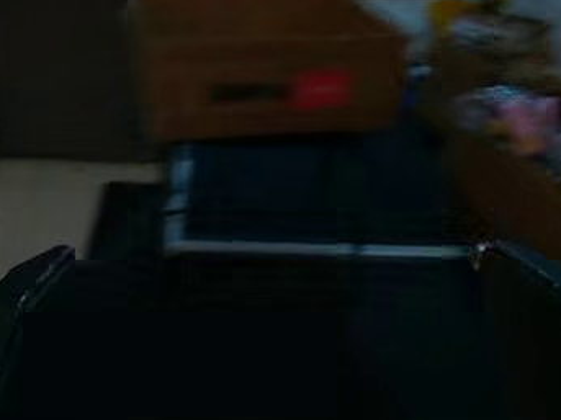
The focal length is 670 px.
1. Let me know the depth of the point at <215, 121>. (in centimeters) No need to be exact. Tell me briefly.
The point at <215, 121> is at a depth of 102 centimeters.
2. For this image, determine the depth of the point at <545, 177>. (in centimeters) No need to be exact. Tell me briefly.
The point at <545, 177> lies at roughly 115 centimeters from the camera.
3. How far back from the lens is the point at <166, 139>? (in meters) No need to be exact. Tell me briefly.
The point at <166, 139> sits 1.02 meters from the camera.
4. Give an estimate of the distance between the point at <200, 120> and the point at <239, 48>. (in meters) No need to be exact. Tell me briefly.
Measured in 3D, the distance from the point at <200, 120> to the point at <239, 48> is 0.13 meters.
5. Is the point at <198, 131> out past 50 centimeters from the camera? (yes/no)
yes
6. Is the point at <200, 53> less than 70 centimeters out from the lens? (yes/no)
no
